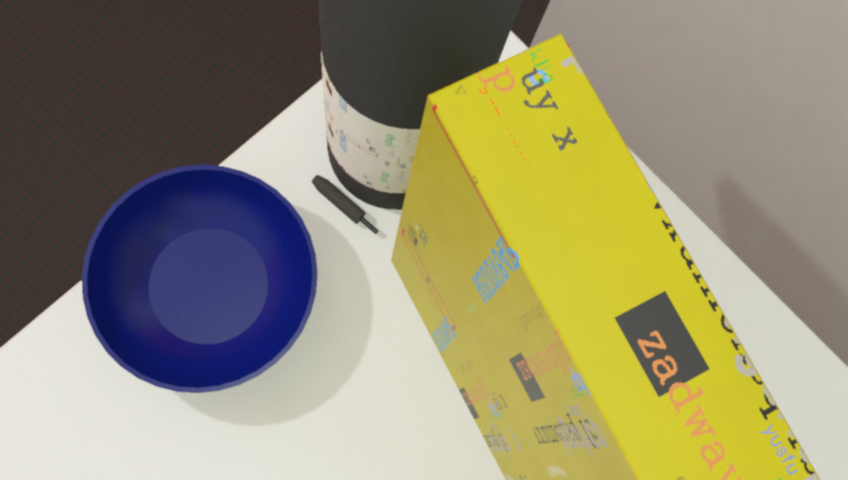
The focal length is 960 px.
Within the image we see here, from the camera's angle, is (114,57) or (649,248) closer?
(649,248)

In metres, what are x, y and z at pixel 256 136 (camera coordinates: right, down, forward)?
(-0.108, -0.067, 0.620)

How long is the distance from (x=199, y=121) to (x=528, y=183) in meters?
1.074

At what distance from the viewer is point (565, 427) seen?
370 mm

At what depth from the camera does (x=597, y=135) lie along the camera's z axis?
333mm

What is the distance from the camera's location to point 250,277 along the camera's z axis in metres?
0.595

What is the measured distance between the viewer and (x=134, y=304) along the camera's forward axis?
1.903ft

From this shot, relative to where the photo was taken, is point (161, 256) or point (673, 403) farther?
point (161, 256)

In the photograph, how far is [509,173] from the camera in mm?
327

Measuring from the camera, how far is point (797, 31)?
755 millimetres

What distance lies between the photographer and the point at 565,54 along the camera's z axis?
1.111ft

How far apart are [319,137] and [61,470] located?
0.840 feet

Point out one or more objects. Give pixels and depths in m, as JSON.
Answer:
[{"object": "plug", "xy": [341, 201], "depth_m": 0.604}]

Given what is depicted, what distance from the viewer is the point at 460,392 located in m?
0.590

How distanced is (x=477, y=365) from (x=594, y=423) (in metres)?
0.166

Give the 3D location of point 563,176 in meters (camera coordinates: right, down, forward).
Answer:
(0.048, -0.022, 0.329)

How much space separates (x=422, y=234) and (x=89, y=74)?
3.327 feet

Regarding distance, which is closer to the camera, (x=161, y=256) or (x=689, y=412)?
(x=689, y=412)
